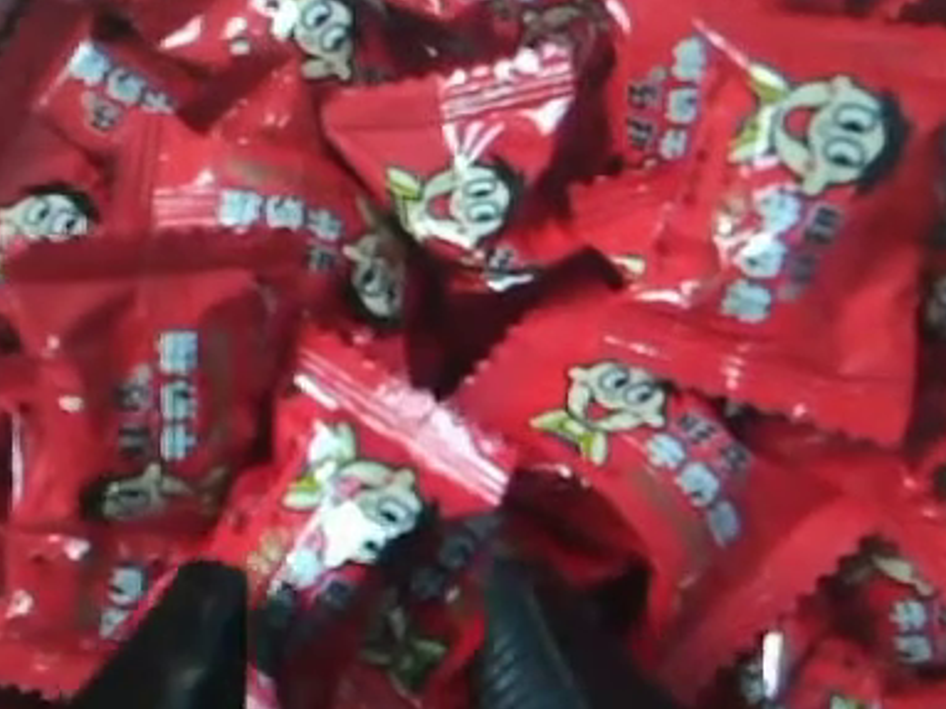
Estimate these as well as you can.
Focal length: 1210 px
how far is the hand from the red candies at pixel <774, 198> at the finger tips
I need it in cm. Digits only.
6.0
